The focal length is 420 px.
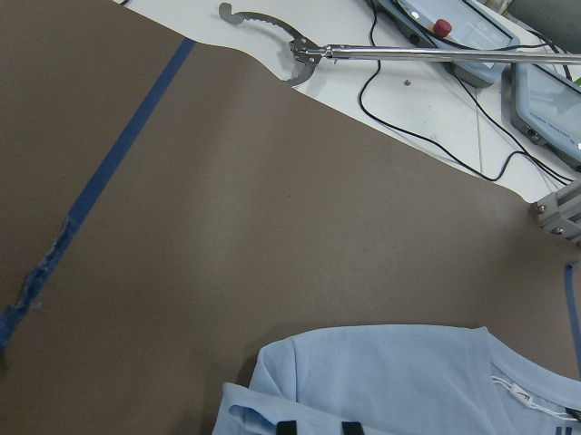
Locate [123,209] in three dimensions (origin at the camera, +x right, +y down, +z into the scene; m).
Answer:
(-0.104, -0.006, 0.262)

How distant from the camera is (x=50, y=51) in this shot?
0.300 meters

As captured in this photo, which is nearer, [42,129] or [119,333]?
[119,333]

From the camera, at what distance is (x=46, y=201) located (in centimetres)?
24.6

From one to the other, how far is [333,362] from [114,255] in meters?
0.147

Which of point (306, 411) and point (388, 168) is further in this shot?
point (388, 168)

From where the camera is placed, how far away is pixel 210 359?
0.779 feet

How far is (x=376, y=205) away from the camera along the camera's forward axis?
0.347 m

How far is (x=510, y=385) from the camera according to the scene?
30.7 centimetres

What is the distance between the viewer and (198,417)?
0.724 feet

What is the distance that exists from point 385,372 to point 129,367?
157 millimetres

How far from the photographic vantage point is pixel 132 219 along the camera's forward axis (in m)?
0.261

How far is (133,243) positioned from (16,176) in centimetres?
7.8

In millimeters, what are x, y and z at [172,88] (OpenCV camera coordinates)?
(-92, -102, 325)

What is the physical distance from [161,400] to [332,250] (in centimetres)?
15.0

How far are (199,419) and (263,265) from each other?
10.0 centimetres

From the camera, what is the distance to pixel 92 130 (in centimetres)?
28.1

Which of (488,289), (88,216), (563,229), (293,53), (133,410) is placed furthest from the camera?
(293,53)

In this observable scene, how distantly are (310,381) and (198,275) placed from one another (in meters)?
0.093

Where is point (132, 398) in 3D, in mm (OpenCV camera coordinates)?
(-80, 91, 214)

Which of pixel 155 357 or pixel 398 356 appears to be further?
pixel 398 356

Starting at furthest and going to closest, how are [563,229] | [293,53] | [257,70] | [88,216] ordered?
1. [293,53]
2. [563,229]
3. [257,70]
4. [88,216]

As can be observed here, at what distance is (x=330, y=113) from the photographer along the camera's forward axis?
38.3 centimetres
